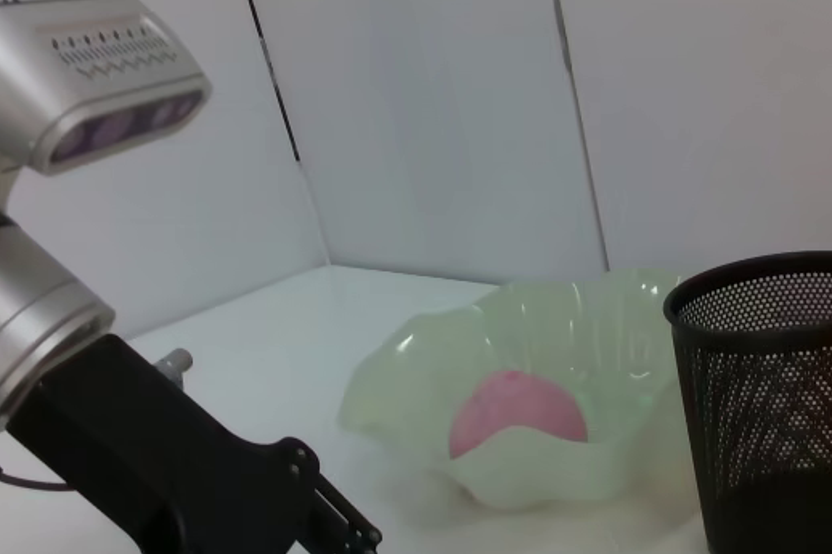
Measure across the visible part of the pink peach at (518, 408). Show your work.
Real size ≈ 5.9 cm
Opposite edges: (454, 418), (575, 401)
Size in the image = √((575 − 454)² + (418 − 401)²) = 122 px
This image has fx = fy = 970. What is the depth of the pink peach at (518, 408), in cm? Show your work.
Distance = focal length × real size / size in the image = 970 × 5.9 / 122 = 46.9 cm
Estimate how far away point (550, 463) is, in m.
0.405
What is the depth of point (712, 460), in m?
0.358
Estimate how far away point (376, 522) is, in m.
0.471
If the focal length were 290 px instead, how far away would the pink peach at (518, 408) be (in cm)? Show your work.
Distance = focal length × real size / size in the image = 290 × 5.9 / 122 = 14.0 cm
